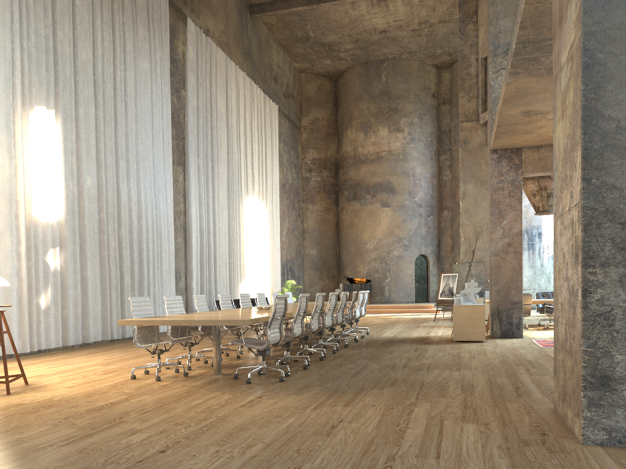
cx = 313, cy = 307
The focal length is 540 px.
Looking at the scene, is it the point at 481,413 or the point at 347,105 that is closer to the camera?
the point at 481,413

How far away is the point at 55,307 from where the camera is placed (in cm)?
989

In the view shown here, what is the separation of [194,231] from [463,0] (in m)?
11.8

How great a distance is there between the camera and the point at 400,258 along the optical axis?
24.9 meters

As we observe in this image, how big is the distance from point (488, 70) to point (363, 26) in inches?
475

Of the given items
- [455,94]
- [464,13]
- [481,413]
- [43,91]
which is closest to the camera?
[481,413]

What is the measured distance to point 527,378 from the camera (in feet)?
20.5

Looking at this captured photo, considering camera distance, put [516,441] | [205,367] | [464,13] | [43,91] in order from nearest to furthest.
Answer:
[516,441] < [205,367] < [43,91] < [464,13]

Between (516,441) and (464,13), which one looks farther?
(464,13)

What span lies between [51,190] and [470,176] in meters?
12.9

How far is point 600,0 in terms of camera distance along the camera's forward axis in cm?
350

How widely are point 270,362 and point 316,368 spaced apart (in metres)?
0.98

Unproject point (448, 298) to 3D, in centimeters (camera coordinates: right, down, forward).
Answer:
(412, -25, 1636)

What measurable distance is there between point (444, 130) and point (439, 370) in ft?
71.2

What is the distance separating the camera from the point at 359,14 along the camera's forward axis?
20.6m

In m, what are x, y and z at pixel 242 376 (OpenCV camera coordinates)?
(-0.89, 0.87, 6.75)

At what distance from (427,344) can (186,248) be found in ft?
25.7

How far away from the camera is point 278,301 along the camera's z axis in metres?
6.35

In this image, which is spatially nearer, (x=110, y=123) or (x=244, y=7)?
(x=110, y=123)

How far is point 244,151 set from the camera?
1865 centimetres

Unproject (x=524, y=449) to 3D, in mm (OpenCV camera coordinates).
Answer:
(1388, 939, 3531)

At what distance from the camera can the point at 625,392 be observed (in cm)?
354

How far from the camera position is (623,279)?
3516 mm
